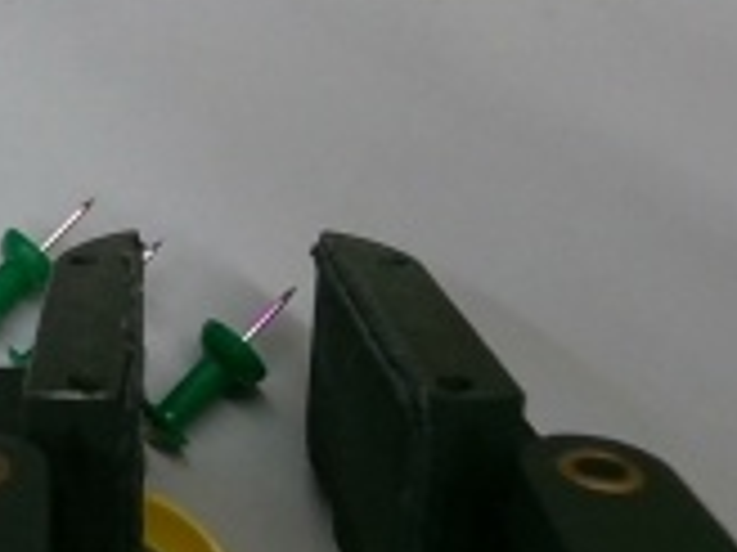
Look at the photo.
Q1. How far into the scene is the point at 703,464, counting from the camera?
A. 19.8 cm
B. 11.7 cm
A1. B. 11.7 cm

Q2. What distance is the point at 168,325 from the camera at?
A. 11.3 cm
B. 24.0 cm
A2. A. 11.3 cm

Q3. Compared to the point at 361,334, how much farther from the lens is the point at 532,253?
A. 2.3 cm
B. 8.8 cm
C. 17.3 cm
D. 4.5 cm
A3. D. 4.5 cm

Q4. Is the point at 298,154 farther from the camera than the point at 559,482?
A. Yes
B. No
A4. A. Yes

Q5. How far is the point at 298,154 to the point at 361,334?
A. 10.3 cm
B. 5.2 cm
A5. B. 5.2 cm

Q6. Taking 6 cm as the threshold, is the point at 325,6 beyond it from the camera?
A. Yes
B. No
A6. A. Yes

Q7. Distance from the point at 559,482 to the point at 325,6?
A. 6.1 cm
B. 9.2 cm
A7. B. 9.2 cm

